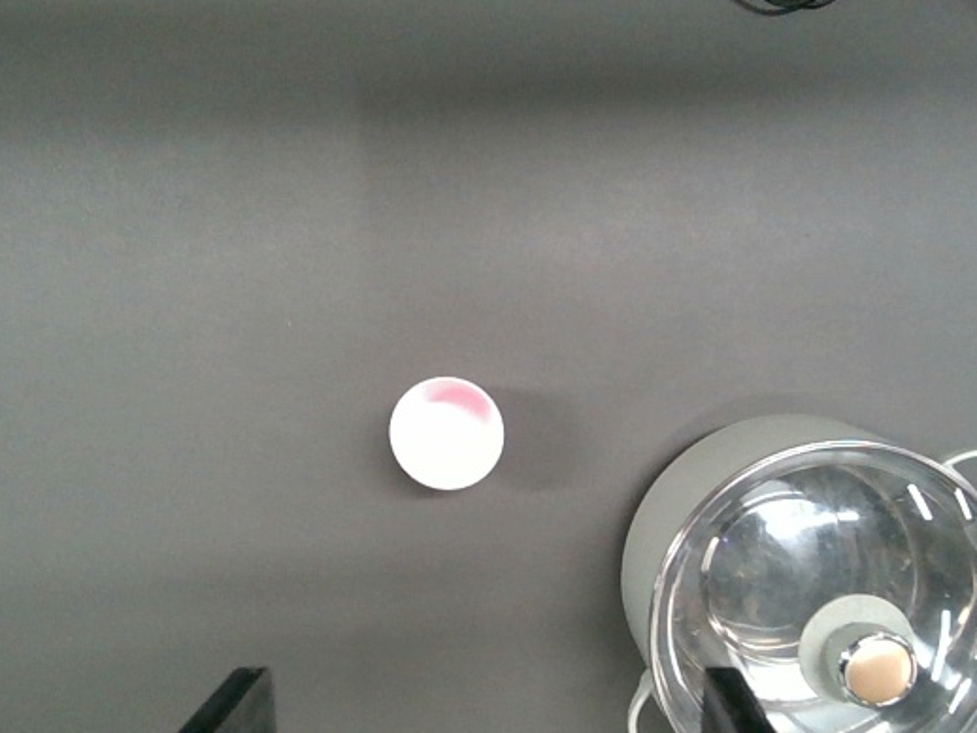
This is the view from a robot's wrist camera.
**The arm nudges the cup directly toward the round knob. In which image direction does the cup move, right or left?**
right

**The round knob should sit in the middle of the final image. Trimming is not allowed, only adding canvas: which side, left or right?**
right

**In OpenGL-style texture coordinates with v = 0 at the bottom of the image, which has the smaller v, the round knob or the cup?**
the round knob

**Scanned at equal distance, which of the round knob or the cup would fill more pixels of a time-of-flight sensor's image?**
the cup

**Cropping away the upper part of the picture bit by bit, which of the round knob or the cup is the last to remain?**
the round knob

